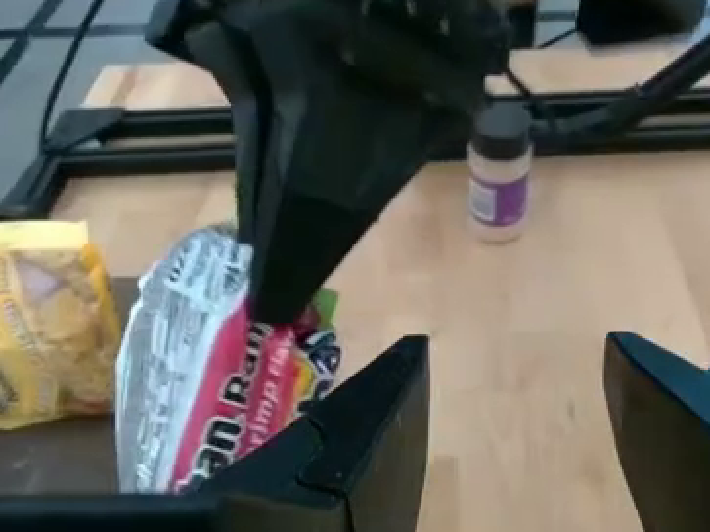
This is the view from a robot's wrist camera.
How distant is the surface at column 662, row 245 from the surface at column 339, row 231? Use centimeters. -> The distance is about 41.1 centimeters.
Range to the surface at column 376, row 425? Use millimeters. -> The camera is 72 millimeters from the surface at column 376, row 425.
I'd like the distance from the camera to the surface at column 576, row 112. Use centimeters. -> Roughly 58.2 centimeters.
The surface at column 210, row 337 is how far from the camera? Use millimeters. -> Maybe 163 millimeters.
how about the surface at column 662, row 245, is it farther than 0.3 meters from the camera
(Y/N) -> Y
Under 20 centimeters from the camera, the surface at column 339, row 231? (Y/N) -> Y
